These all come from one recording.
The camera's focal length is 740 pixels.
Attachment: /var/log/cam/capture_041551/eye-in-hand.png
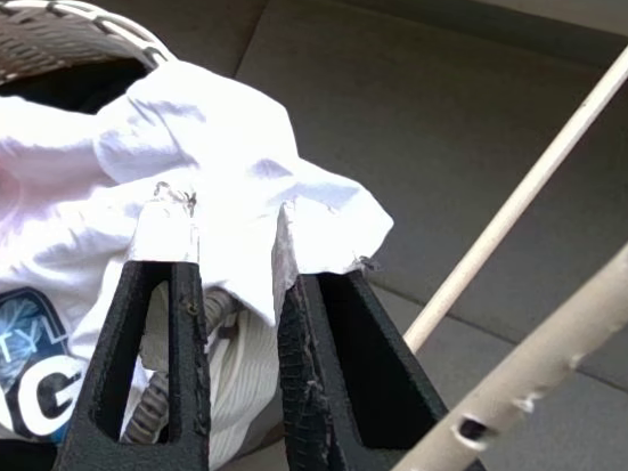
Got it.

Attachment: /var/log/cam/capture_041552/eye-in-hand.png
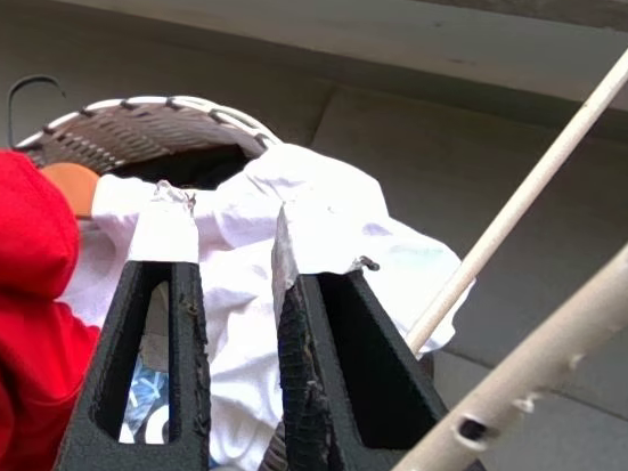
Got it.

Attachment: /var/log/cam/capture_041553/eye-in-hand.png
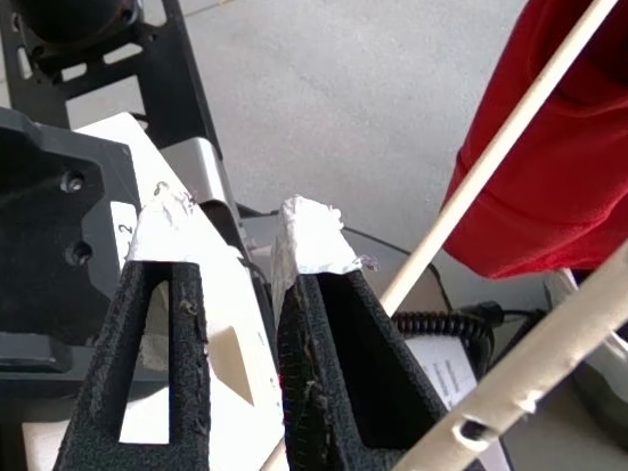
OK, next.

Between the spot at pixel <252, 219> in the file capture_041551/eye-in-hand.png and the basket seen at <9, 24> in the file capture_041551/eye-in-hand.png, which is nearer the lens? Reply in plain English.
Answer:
It looks like the spot at pixel <252, 219> in the file capture_041551/eye-in-hand.png is nearer.
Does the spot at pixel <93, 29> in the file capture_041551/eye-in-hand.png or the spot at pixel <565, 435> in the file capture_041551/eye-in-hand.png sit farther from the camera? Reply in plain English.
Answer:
The spot at pixel <565, 435> in the file capture_041551/eye-in-hand.png sits farther back.
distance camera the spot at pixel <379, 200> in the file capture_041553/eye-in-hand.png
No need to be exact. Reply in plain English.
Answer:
Roughly 39 inches from the viewpoint.
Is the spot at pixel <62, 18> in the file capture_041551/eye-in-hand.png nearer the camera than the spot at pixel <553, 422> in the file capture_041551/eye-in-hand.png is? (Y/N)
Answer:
Y.
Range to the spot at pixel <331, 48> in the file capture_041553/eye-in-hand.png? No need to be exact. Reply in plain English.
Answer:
It's roughly 44 inches from the lens.
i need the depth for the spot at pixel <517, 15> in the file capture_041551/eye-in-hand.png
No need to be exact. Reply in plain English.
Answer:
That's 25 inches.
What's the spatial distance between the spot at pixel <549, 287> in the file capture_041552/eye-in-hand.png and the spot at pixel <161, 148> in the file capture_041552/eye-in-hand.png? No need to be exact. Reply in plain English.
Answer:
I'd say 15 inches.
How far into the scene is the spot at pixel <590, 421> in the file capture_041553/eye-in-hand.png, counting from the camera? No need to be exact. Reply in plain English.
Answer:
Close to 34 inches.
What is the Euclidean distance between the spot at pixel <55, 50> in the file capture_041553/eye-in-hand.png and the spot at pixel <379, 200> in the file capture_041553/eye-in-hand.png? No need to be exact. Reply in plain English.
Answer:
Close to 21 inches.
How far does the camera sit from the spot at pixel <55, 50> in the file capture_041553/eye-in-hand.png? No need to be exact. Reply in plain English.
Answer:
21 inches.
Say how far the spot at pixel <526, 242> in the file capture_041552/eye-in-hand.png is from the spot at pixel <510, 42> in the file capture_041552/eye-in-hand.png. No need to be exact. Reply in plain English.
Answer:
It comes to 8 inches.
